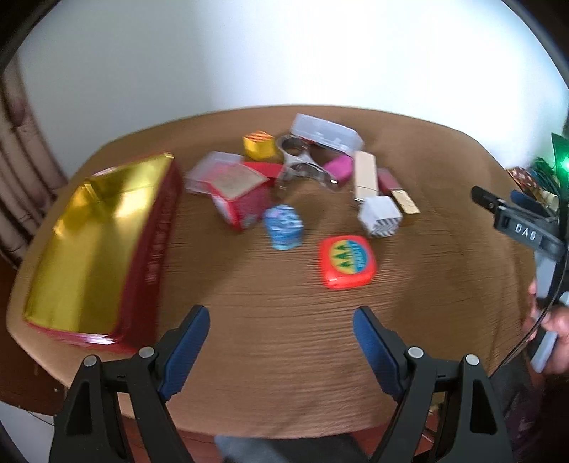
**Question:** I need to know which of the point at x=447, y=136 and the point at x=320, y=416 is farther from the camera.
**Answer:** point at x=447, y=136

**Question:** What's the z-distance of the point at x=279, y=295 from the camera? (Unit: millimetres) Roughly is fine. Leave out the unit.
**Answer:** 178

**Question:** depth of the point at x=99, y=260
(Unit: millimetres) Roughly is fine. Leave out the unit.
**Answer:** 206

